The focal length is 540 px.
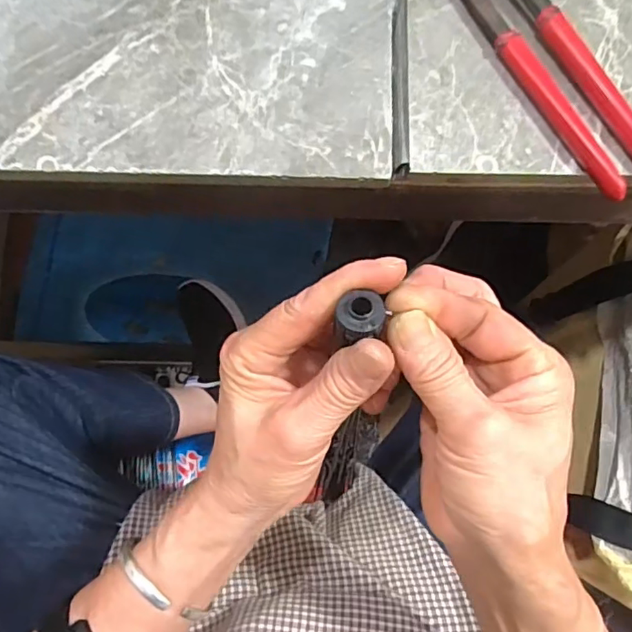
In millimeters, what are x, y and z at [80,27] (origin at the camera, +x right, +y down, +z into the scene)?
(-134, -159, 340)

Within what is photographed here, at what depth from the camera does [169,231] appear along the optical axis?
1.060m

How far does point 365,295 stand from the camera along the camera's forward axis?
21.0 cm

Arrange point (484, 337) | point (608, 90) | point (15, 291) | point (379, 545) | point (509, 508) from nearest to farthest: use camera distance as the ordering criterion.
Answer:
point (509, 508)
point (484, 337)
point (608, 90)
point (379, 545)
point (15, 291)

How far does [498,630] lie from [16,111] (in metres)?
0.373

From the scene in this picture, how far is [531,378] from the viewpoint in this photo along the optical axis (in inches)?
8.47

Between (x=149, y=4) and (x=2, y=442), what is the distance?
36.3cm

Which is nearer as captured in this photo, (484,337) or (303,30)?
(484,337)

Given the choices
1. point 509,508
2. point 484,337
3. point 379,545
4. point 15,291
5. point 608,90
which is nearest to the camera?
point 509,508

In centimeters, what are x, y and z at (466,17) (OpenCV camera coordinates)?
(8.8, -16.7, 34.1)

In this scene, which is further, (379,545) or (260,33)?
(379,545)

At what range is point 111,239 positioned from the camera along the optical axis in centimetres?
106.2

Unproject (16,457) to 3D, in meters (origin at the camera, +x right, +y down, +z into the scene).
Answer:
(-0.264, 0.128, 0.461)

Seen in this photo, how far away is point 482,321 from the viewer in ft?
0.732

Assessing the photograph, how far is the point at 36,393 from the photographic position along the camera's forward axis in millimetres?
543

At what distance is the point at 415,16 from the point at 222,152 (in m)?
0.139

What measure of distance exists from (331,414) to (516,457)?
75 millimetres

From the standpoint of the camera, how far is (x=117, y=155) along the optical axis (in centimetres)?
31.7

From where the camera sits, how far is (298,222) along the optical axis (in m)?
1.112

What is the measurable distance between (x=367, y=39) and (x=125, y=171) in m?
0.158

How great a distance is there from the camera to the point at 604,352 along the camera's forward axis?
0.560 meters

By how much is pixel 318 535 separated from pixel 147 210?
31.74 inches

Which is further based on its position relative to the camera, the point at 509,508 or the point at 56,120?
the point at 56,120
